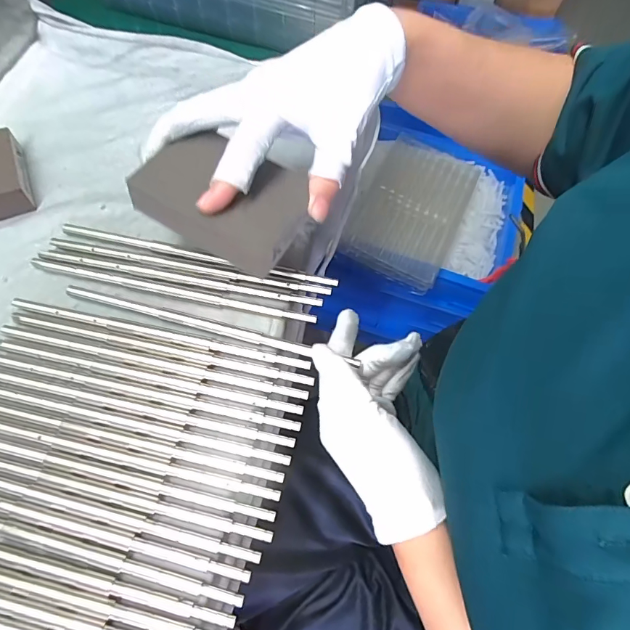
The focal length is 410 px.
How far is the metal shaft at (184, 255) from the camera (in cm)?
30.2
